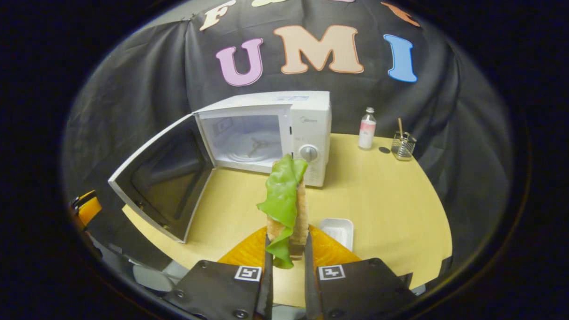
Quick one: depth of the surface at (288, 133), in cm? ~38.0 centimeters.
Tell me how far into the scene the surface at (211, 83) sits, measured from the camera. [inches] ~27.4 inches.
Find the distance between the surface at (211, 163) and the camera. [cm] ~49.8 centimeters.
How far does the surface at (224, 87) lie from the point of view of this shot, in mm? ~700 millimeters.
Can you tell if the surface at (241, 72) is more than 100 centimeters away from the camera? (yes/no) No.
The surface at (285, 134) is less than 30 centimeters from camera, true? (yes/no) No.
